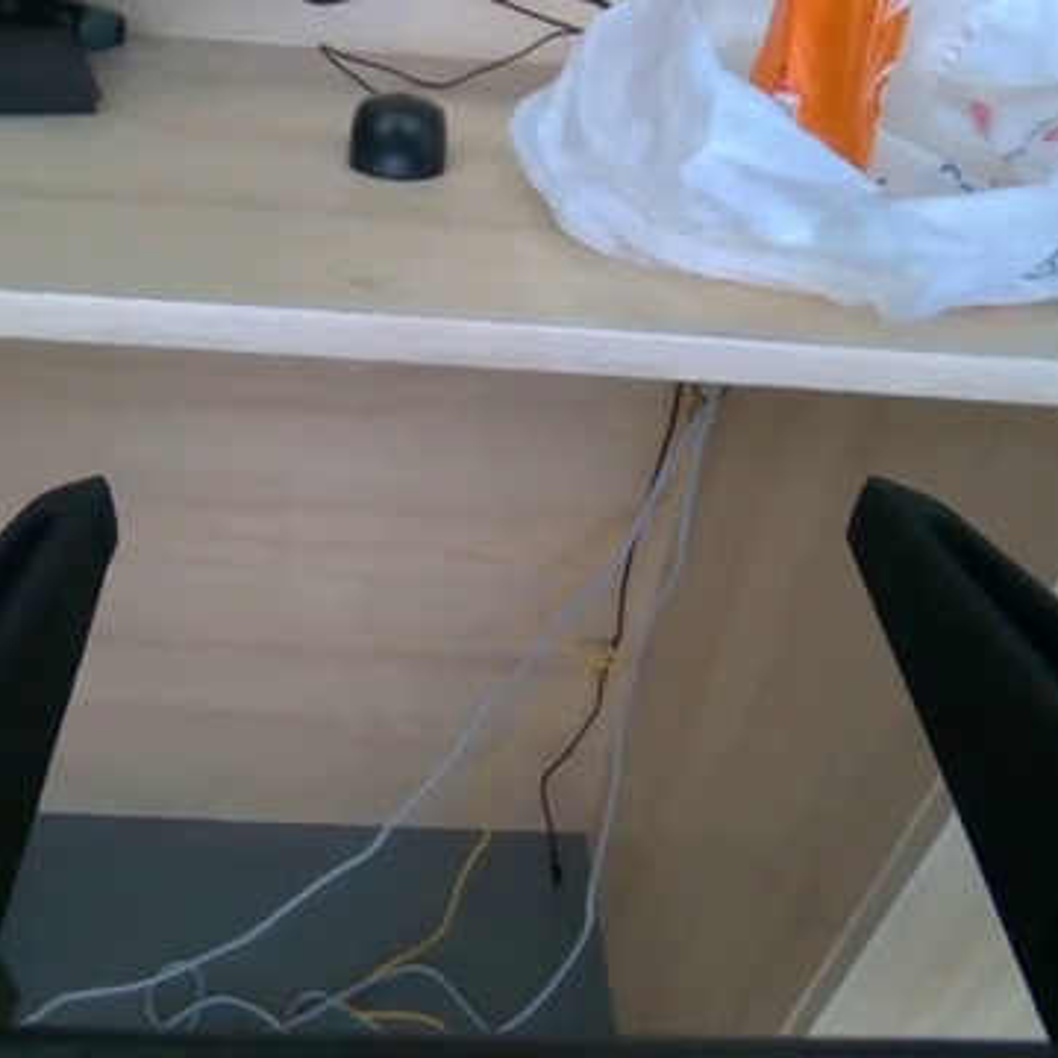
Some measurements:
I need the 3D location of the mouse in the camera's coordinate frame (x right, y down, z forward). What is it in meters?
(-0.008, -0.208, 0.485)
